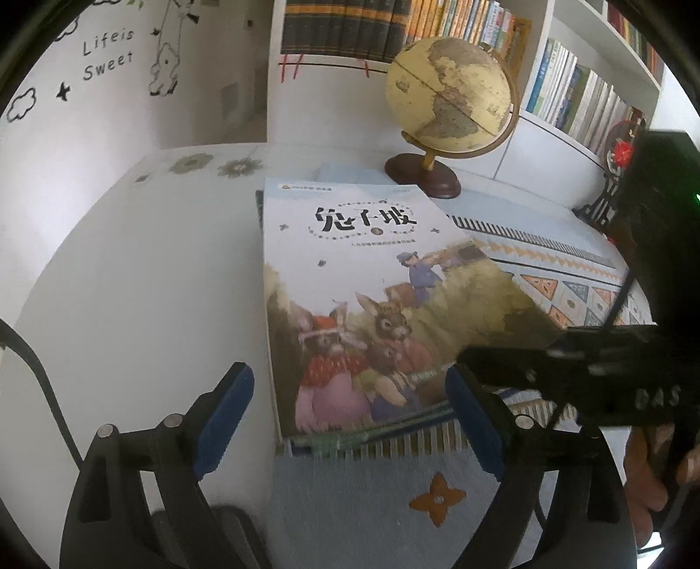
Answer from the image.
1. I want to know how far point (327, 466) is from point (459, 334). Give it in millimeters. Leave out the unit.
121
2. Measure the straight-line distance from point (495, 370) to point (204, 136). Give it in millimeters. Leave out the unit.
2707
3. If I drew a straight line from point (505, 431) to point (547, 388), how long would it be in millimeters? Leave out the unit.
28
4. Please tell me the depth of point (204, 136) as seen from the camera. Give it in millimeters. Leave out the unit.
1919
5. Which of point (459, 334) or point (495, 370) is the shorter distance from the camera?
point (495, 370)
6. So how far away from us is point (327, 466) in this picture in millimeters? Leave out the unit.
150
